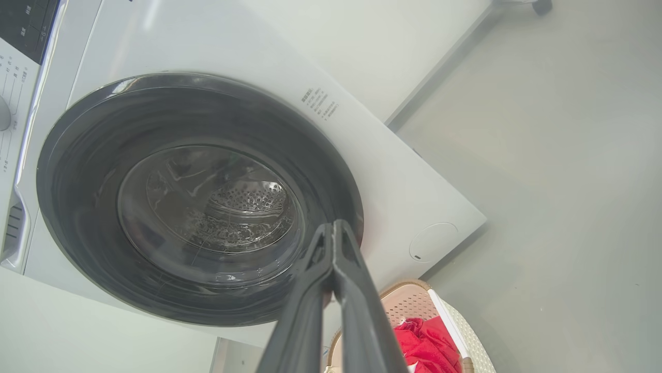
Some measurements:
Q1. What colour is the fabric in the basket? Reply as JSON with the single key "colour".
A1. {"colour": "red"}

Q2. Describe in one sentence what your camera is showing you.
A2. My gripper is in front of a front-loading washing machine with a dark round door, and beside it on the pale floor is a basket with some fabric in it.

Q3. In this picture, how far from the camera is the spot at (56,186)?
A3. 308 mm.

